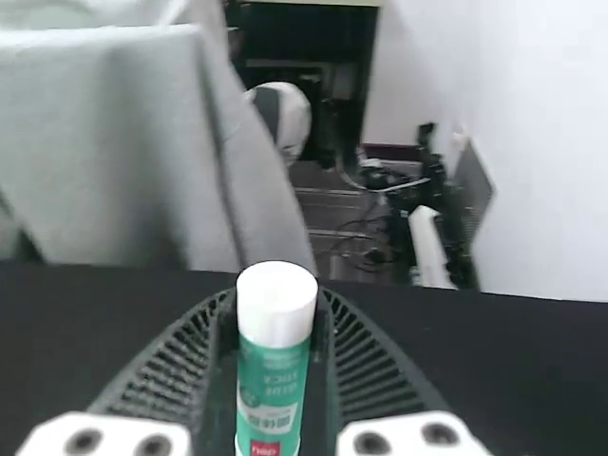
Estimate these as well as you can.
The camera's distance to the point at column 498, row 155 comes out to 43 inches.
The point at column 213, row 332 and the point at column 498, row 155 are 44 inches apart.
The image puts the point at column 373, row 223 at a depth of 59 inches.
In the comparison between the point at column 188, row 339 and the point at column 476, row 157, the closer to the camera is the point at column 188, row 339.
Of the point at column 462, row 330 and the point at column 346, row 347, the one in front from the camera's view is the point at column 346, row 347.
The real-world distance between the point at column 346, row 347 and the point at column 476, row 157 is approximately 48 inches.
